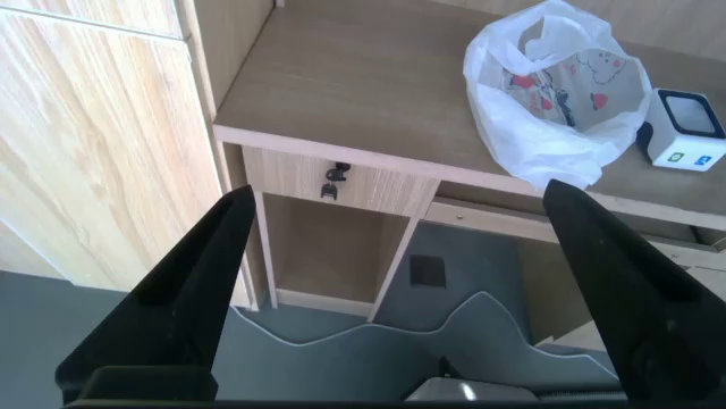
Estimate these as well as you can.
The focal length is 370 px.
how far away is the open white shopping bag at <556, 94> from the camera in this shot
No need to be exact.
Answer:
Roughly 64 centimeters from the viewpoint.
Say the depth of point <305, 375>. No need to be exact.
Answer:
Close to 99 centimeters.
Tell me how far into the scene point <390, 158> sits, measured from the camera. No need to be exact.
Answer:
Roughly 50 centimeters from the viewpoint.
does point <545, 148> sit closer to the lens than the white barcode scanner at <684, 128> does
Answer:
Yep
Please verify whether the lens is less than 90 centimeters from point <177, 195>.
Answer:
Yep
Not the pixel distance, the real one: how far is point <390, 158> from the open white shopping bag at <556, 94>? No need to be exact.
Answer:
That's roughly 35 centimeters.
